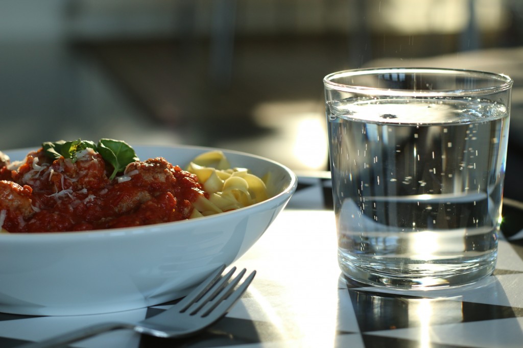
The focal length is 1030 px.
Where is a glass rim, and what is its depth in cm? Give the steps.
Position in the image: (411, 70)
Opposite edges: (323, 81), (513, 82)
Size in pixels = √((513 − 323)² + (82 − 81)²) = 190 px
Real size ≈ 8.6 cm
Depth = focal length × real size ÷ size in pixels = 1030 × 8.6 ÷ 190 = 46.6 cm
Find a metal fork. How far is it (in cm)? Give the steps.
Position in the image: (176, 316)
Opposite edges: (19, 347), (252, 280)
Size in pixels = √((252 − 19)² + (347 − 280)²) = 242 px
Real size ≈ 9.8 cm
Depth = focal length × real size ÷ size in pixels = 1030 × 9.8 ÷ 242 = 41.7 cm
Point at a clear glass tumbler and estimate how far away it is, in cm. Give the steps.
Position in the image: (418, 173)
Opposite edges: (416, 68), (419, 287)
Size in pixels = √((419 − 416)² + (287 − 68)²) = 219 px
Real size ≈ 9.7 cm
Depth = focal length × real size ÷ size in pixels = 1030 × 9.7 ÷ 219 = 45.6 cm
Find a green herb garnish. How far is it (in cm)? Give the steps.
Position in the image: (103, 148)
Opposite edges: (42, 146), (139, 158)
Size in pixels = √((139 − 42)² + (158 − 146)²) = 98 px
Real size ≈ 4.8 cm
Depth = focal length × real size ÷ size in pixels = 1030 × 4.8 ÷ 98 = 50.4 cm
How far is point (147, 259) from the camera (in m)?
0.417
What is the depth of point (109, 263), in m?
0.412
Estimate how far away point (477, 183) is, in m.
0.452
